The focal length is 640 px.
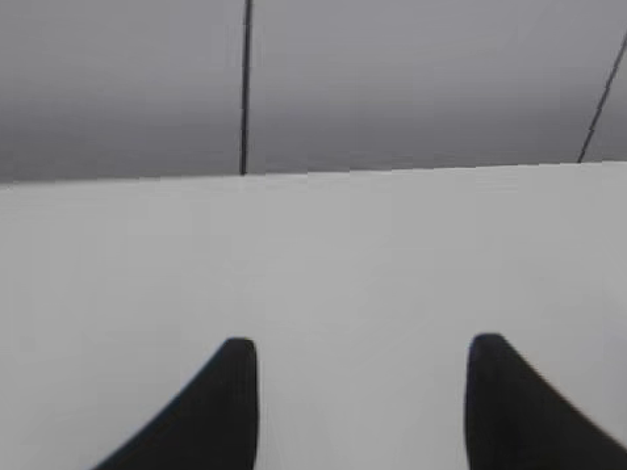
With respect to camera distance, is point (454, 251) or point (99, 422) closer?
point (99, 422)

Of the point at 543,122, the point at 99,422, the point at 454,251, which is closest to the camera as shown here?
the point at 99,422

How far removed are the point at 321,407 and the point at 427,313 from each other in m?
0.10

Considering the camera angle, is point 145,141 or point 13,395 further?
point 145,141

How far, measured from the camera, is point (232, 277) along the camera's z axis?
16.99 inches

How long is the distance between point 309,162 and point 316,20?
15.3 centimetres

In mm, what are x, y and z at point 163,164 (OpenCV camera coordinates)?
(-144, -68, 632)

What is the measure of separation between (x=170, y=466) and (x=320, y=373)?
30.6 cm

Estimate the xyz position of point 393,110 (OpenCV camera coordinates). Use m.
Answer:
(0.080, -0.123, 0.632)

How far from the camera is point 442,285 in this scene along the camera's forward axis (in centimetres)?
45.1

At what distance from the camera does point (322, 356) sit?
1.281 feet

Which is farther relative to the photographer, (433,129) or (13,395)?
(433,129)

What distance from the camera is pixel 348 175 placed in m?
0.54

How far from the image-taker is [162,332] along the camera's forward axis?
1.281 feet

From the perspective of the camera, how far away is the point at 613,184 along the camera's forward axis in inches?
23.49

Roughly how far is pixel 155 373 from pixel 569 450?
12.40 inches

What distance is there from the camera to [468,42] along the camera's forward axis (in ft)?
1.95

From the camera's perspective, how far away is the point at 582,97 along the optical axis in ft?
2.17

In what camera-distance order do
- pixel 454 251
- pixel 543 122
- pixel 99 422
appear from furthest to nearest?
pixel 543 122, pixel 454 251, pixel 99 422

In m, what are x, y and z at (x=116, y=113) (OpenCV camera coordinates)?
(-0.176, -0.109, 0.587)

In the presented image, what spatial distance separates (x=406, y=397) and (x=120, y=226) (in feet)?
0.74

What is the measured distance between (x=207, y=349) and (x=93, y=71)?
0.30 m

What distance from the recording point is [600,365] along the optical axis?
0.42 metres
